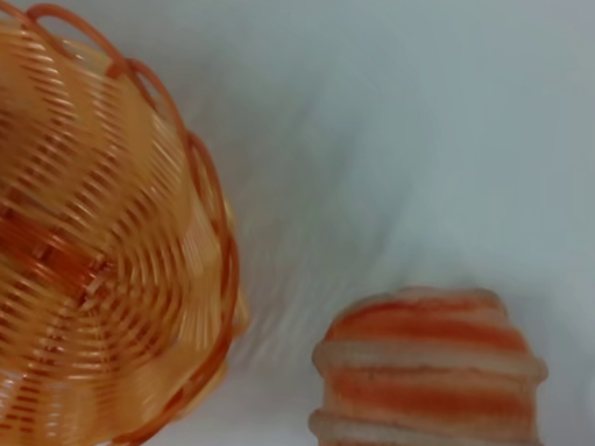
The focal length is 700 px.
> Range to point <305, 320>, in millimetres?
224 mm
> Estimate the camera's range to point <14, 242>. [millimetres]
237 mm
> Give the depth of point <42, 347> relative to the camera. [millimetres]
226 mm
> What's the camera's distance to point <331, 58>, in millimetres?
242 mm
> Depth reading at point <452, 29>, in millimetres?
235 mm
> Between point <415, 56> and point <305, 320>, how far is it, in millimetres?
94 mm
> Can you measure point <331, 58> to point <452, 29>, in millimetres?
40 mm
